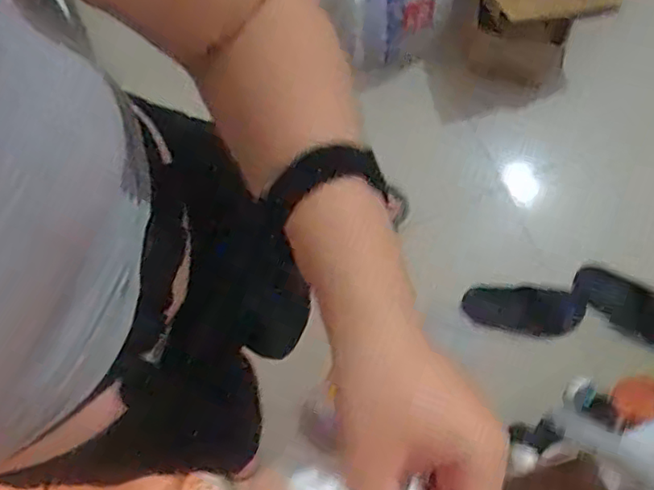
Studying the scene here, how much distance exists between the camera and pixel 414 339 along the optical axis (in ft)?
0.95

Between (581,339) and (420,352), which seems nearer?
(420,352)

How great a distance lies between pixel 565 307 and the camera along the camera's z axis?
146.4 centimetres

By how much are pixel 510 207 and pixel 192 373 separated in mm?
1141

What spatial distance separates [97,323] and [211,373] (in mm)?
404

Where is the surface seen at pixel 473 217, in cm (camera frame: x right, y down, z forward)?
(39.7, -7.4, 164.9)

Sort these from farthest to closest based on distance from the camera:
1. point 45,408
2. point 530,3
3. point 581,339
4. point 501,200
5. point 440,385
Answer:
point 501,200 → point 581,339 → point 530,3 → point 45,408 → point 440,385

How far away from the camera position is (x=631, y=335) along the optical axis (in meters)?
1.38

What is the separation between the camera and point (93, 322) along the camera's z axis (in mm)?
367

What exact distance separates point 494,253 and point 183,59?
4.666 ft

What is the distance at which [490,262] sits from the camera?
1.69 meters

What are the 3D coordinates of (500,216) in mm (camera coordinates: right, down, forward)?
(471, -76, 1646)

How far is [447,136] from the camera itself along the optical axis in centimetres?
159.4

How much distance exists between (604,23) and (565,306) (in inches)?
26.81

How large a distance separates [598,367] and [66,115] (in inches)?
52.94

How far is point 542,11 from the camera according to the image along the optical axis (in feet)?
3.72

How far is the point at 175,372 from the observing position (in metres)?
0.75

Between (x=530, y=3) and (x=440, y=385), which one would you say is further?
(x=530, y=3)

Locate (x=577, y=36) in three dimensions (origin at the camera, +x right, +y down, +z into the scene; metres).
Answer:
(0.485, -0.404, 1.170)

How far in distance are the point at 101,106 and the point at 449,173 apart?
1.43 meters

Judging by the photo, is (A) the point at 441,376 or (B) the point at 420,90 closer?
(A) the point at 441,376

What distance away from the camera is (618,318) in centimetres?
142.4

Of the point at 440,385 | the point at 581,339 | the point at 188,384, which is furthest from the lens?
the point at 581,339
